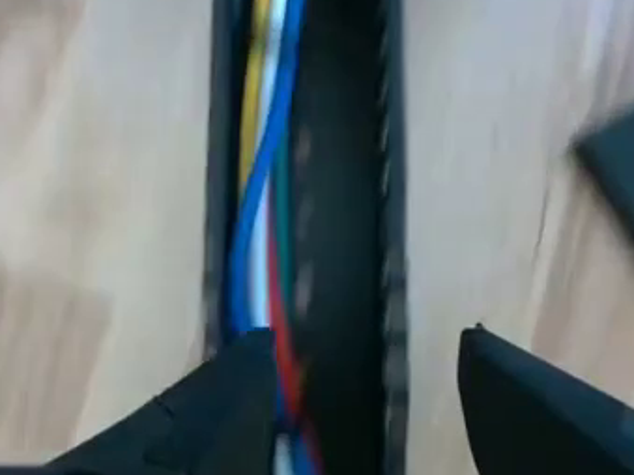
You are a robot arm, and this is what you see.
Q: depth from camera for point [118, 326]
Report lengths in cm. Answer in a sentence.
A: I'd say 18.9 centimetres.
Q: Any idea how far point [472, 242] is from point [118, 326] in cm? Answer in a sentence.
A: I get 11.6 centimetres.
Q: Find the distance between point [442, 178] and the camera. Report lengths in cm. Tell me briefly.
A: Approximately 20.1 centimetres.
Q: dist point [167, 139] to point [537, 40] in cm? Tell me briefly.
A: Somewhere around 13.2 centimetres.
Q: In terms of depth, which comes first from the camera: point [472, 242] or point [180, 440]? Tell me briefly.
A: Point [180, 440].
